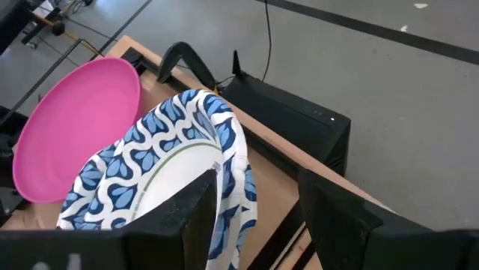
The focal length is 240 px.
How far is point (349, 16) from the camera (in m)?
1.46
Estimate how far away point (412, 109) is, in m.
1.11
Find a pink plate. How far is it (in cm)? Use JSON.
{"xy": [85, 115], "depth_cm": 31.1}
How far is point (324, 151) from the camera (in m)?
0.71
